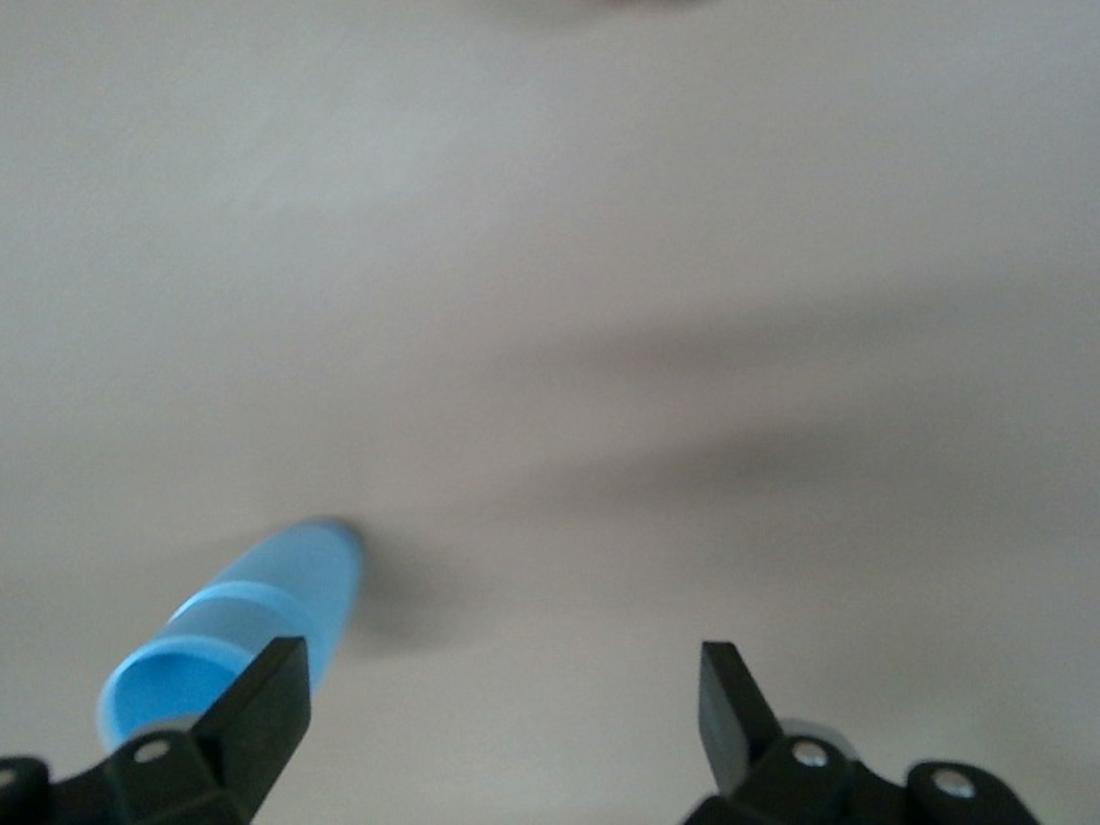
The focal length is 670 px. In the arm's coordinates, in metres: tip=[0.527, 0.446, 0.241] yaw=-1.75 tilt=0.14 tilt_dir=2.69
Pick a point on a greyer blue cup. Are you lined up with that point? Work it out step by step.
Greyer blue cup: at (293, 585)
Where the gripper would land: (547, 413)
Error right in the image ≈ -0.129 m
Error up in the image ≈ -0.071 m
Image right, in the arm's axes = (cos(yaw), sin(yaw)) = (cos(-1.75), sin(-1.75)) = (-0.178, -0.984)
Image up, in the arm's axes = (-sin(yaw), cos(yaw)) = (0.984, -0.178)
Move = error right × image right + error up × image up = -0.129 × (-0.178, -0.984) + (-0.071) × (0.984, -0.178) = (-0.047, 0.140) m
Goal = tip + move = (0.527, 0.446) + (-0.047, 0.140) = (0.480, 0.586) m
Distance to move = √((-0.047)² + 0.140²) = 0.148 m
Lined up (within 0.02 m)? 0.148 ≥ 0.02, so no
